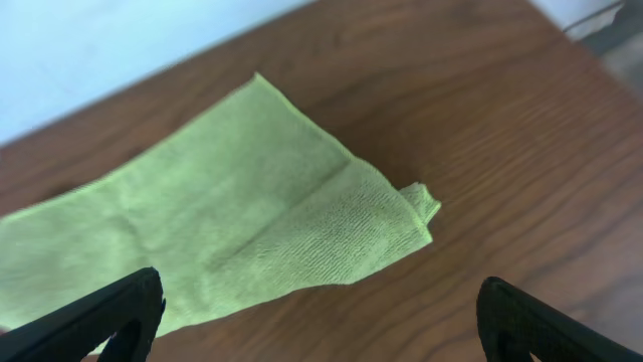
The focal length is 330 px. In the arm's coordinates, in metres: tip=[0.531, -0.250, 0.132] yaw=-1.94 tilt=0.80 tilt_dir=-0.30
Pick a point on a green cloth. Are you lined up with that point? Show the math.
Green cloth: pixel (246, 207)
Spot straight below the gripper: (332, 304)
Error right in the picture ≈ -0.063 m
Error up in the picture ≈ 0.067 m
Picture right, in the arm's axes = (cos(yaw), sin(yaw)) = (cos(-1.94), sin(-1.94)) = (-0.361, -0.933)
Picture up, in the arm's axes = (-sin(yaw), cos(yaw)) = (0.933, -0.361)
Move = error right × picture right + error up × picture up = -0.063 × (-0.361, -0.933) + 0.067 × (0.933, -0.361) = (0.085, 0.035) m
Target = tip + move = (0.531, -0.250) + (0.085, 0.035) = (0.616, -0.215) m
Distance to move = √(0.085² + 0.035²) = 0.092 m
Lined up (within 0.02 m)? 0.092 ≥ 0.02, so no
